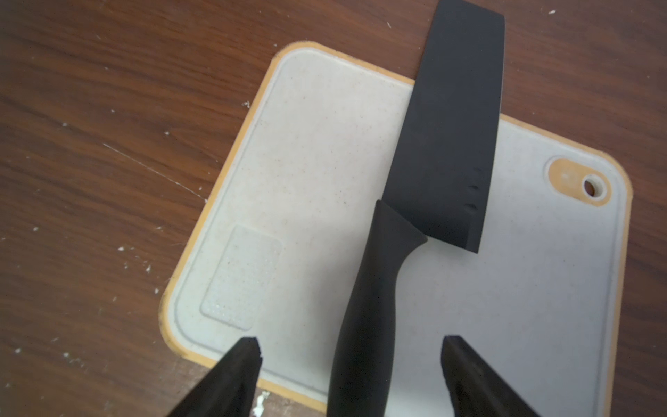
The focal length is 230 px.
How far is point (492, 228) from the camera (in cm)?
15.4
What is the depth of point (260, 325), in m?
0.14
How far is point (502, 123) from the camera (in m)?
0.17
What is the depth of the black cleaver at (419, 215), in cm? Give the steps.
Actual span ≈ 7.0 cm
Edges: (376, 203), (481, 233)
Span in pixels = √((481 − 376)² + (233 − 203)²) = 109 px
Depth = focal length × actual span / span in pixels = 230 × 7.0 / 109 = 14.8 cm
